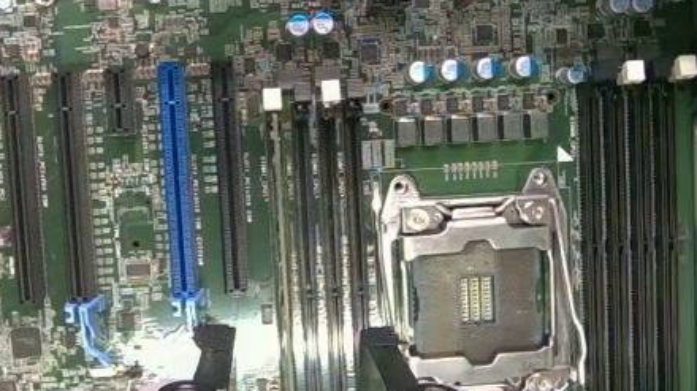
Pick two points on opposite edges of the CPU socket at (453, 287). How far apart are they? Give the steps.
Real span: about 7.6 cm
Edges: (378, 291), (571, 282)
Span in the image = sqrt((571 - 378)^2 + (291 - 282)^2) = 193 px
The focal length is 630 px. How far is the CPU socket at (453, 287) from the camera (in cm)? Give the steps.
Distance from the camera = focal length * real span / span in the image = 630 * 7.6 / 193 = 24.8 cm
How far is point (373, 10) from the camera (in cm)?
24.4
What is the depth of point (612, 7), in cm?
23.8
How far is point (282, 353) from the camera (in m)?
0.250
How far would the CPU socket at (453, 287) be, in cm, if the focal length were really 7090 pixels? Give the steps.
Distance from the camera = focal length * real span / span in the image = 7090 * 7.6 / 193 = 279.2 cm
